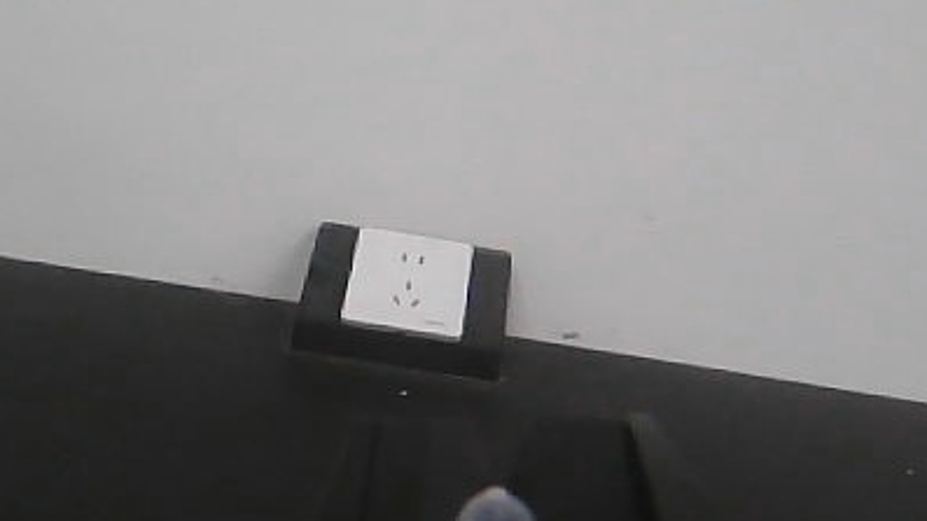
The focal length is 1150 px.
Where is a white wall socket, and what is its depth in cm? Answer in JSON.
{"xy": [409, 279], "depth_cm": 83.3}
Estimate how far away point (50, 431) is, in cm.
64.7
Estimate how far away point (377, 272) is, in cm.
83.1
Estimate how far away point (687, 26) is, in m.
0.831
